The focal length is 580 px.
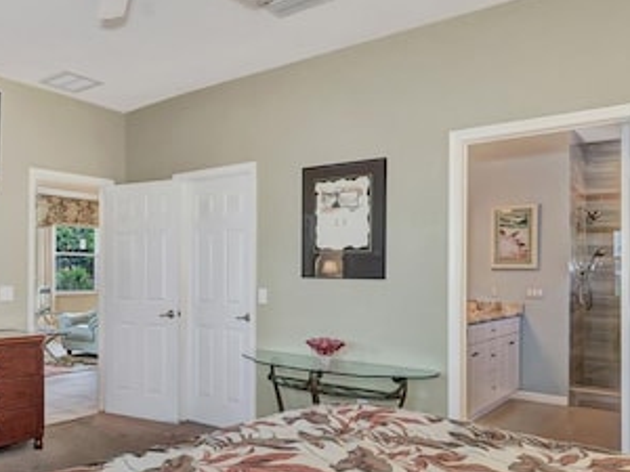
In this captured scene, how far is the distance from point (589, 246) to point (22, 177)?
5.22m

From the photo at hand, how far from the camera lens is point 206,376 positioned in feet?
15.2

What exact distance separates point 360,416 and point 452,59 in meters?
2.49

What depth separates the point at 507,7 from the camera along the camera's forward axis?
12.2ft

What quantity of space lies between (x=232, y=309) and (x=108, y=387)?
4.58 ft

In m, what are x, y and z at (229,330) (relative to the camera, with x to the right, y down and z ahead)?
(-0.69, 0.76, 4.55)

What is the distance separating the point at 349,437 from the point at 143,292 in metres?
3.28

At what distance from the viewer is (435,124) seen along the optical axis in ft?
12.8

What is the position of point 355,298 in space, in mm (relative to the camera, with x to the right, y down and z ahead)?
(235, 435, 4073)

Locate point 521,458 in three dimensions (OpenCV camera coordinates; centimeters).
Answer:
(55, 63, 177)

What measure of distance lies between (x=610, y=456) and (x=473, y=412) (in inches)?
133

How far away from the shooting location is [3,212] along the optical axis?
13.2 feet

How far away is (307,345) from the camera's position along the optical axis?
4.16m

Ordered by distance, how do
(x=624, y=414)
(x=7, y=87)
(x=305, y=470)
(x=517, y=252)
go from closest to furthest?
(x=305, y=470) < (x=624, y=414) < (x=7, y=87) < (x=517, y=252)

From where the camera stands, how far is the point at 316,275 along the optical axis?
4.22 meters

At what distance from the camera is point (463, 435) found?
79.5 inches

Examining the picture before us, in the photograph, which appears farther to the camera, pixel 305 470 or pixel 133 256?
pixel 133 256

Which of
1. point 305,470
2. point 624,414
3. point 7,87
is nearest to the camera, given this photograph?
point 305,470

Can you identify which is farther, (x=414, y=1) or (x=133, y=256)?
(x=133, y=256)

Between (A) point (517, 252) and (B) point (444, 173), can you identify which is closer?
(B) point (444, 173)

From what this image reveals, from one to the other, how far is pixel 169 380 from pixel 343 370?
1.64 m

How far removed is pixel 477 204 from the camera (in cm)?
679

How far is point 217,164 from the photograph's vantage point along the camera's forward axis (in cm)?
466
